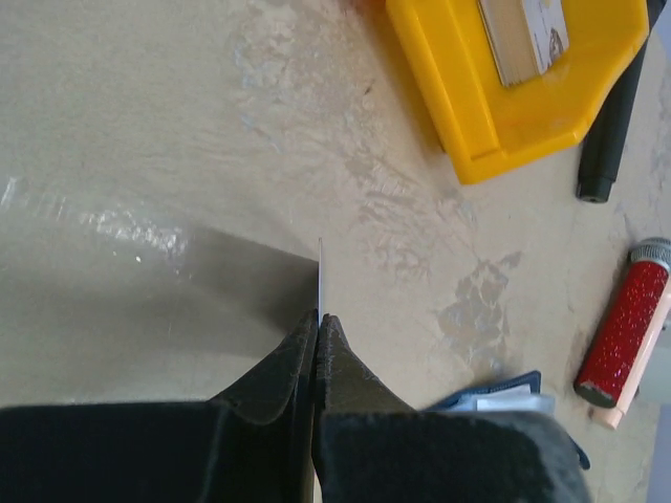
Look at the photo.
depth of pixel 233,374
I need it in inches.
7.4 in.
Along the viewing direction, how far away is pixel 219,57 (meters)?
0.175 m.
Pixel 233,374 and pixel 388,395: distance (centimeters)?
13.0 cm.
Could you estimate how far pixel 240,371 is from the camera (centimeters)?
19.1 cm.
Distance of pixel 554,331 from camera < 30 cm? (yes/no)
No.
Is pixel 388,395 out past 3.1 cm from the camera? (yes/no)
Yes.
